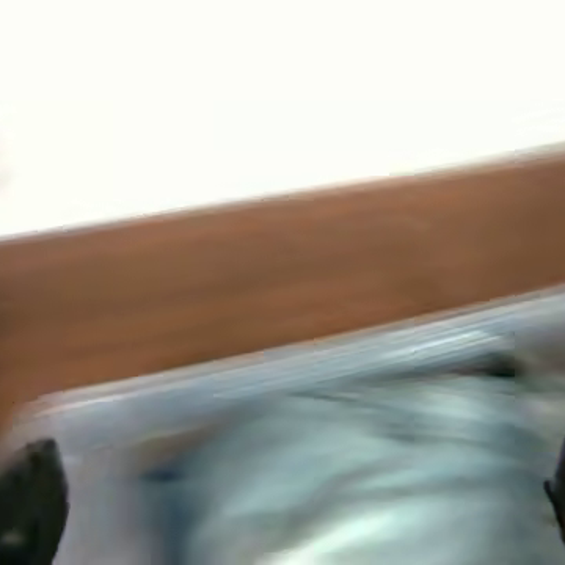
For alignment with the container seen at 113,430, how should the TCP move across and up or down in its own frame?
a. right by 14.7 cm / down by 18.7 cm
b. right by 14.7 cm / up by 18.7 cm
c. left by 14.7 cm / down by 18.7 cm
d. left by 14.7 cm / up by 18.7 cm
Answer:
c
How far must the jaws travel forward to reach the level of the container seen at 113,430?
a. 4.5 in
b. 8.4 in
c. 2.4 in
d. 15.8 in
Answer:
b
